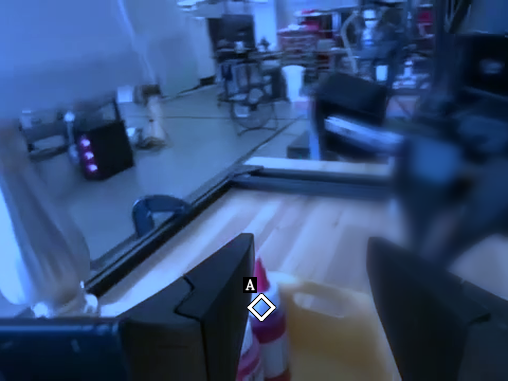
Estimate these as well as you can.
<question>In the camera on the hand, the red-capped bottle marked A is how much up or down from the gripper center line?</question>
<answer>Down 4.2 in.</answer>
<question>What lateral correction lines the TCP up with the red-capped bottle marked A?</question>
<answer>Left 1.1 in.</answer>
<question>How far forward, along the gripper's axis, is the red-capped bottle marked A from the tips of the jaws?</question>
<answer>4.3 in.</answer>
